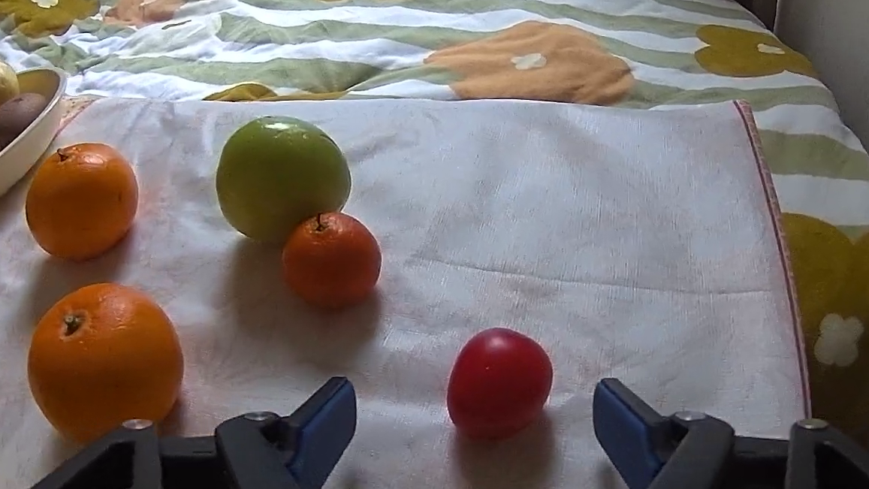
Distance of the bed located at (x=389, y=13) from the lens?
The depth is 0.891 m.
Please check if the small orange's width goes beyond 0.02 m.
yes
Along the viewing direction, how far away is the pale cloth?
0.240 m, roughly.
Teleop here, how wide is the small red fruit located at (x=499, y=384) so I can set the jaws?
Something like 0.030 m.
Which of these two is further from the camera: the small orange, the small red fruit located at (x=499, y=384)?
the small orange
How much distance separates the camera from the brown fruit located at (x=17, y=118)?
Roughly 0.270 m.
